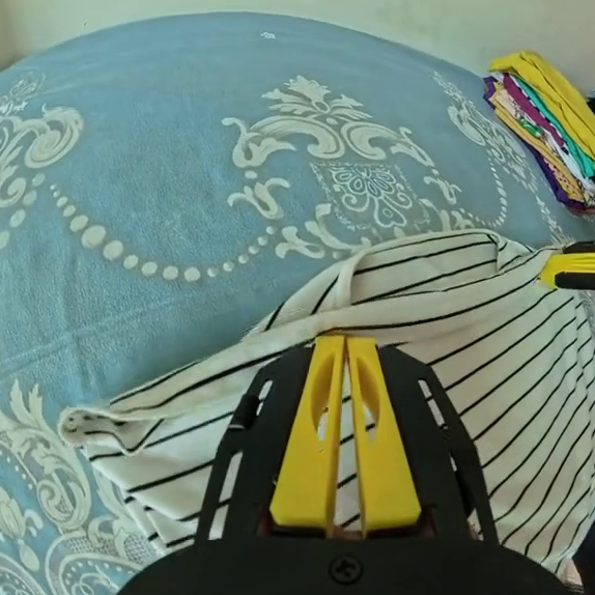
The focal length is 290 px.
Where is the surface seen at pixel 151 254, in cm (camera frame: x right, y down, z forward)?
(-14.2, -4.5, 27.1)

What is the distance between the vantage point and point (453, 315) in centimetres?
29.0

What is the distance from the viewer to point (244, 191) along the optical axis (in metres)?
0.322

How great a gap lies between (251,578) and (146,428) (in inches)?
7.84

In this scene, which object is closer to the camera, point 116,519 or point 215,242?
point 116,519

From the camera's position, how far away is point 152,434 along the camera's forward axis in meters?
0.197

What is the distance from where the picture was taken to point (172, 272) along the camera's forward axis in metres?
0.269

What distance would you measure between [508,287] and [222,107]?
0.468 metres

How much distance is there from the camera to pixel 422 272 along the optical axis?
1.037ft

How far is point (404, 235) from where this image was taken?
13.90 inches

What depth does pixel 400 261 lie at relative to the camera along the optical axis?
12.34 inches

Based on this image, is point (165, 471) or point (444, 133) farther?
point (444, 133)

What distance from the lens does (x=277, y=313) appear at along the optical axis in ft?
0.845

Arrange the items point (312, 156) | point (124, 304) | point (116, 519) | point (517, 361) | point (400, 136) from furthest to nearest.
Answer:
point (400, 136) → point (312, 156) → point (517, 361) → point (124, 304) → point (116, 519)

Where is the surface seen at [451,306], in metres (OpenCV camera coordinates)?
(0.169, 0.005, 0.293)

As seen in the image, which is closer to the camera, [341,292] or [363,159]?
[341,292]

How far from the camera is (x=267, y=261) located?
0.294m

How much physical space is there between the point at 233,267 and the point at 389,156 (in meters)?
0.305

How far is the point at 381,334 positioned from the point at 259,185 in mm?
217

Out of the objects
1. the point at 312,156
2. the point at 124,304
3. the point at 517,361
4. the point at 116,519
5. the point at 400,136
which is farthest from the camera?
the point at 400,136

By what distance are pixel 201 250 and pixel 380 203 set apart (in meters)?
0.229

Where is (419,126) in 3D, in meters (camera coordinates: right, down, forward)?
(0.216, -0.338, 0.484)

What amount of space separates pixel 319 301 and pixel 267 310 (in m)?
0.049
